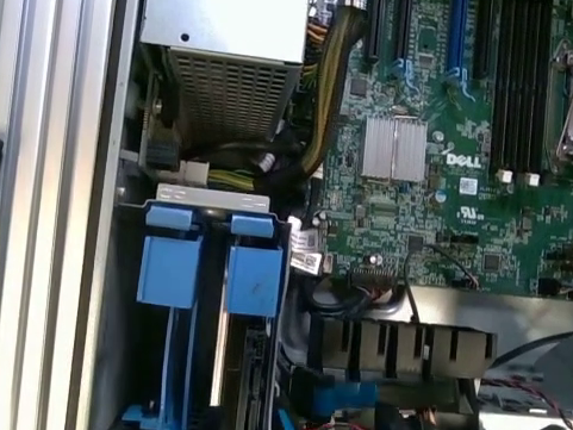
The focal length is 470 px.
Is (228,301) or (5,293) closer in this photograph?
(228,301)

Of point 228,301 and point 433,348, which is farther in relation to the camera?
point 433,348

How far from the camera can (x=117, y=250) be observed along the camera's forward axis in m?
0.17

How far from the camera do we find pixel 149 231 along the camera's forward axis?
18.4 cm

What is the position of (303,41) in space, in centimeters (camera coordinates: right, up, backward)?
(0.6, 6.7, -18.3)

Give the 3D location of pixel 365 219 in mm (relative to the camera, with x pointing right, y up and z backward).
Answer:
(54, -4, -329)

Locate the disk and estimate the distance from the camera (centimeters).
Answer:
(248, 412), 18.2 centimeters

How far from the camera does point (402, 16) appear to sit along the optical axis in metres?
0.34

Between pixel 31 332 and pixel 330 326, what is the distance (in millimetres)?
217

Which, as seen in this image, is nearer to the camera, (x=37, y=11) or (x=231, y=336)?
(x=231, y=336)

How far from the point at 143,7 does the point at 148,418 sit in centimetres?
17.0

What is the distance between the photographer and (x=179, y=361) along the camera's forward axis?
207mm

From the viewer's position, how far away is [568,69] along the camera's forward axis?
0.36 metres

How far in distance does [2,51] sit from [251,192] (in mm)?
225

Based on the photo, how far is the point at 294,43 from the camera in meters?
0.18

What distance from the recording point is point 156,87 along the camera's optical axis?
0.20 m

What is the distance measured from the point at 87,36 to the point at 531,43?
32.4cm

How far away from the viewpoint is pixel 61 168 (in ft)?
1.08
